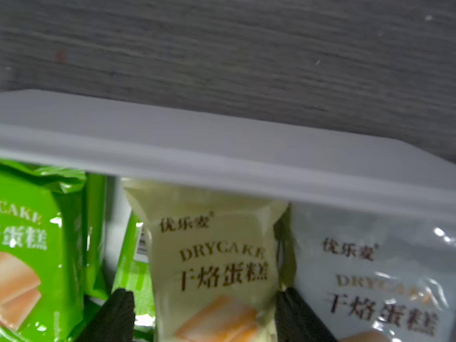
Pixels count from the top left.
Within 1.4 inches, is the end effector aimed at the green packet at (8,250)? Answer yes or no.
no
Is the cream-yellow DRYCAKE packet at (213,271) higher or lower than the gripper's aim point in the wrist camera, and by what distance?
Nudge it 1.0 inches up.
Hey, is the white packet at (387,300) within 4.6 inches of your fingertips right now? Answer yes or no.
yes
